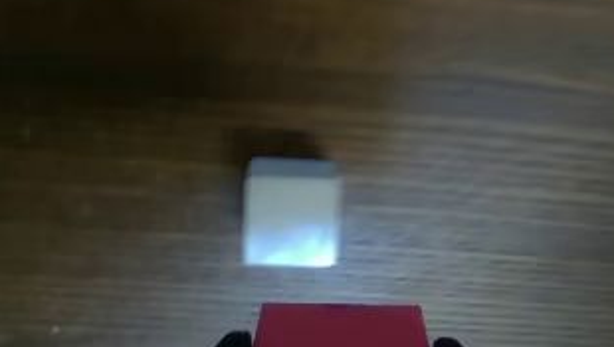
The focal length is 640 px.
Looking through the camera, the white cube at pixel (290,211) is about 7 inches away.
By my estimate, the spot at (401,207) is 8 inches from the camera.
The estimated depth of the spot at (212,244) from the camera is 8 inches.
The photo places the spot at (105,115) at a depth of 8 inches.
